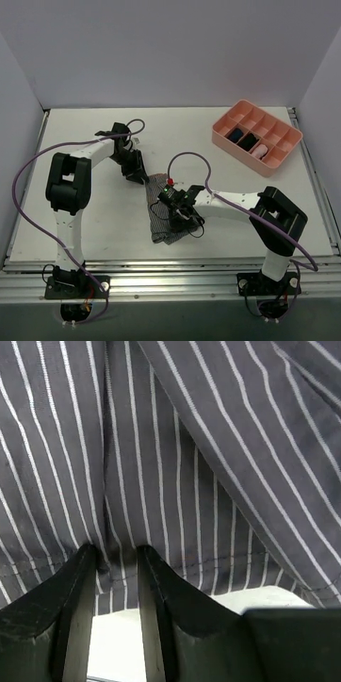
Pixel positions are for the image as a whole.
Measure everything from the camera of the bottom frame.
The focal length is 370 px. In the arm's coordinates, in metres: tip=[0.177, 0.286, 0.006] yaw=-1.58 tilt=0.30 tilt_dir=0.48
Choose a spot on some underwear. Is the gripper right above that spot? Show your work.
Underwear: at (100, 417)
Where the gripper would land: (112, 540)
Error right in the image ≈ -0.004 m
Error up in the image ≈ 0.052 m
Image right, in the arm's axes = (cos(yaw), sin(yaw)) = (cos(-1.58), sin(-1.58)) = (-0.009, -1.000)
Image up, in the arm's axes = (-sin(yaw), cos(yaw)) = (1.000, -0.009)
Move = error right × image right + error up × image up = -0.004 × (-0.009, -1.000) + 0.052 × (1.000, -0.009) = (0.052, 0.004) m
Target = tip + move = (0.177, 0.286) + (0.052, 0.004) = (0.229, 0.290) m
Length of the move = √(0.052² + 0.004²) = 0.052 m
Lined up (within 0.02 m)? 0.052 ≥ 0.02, so no
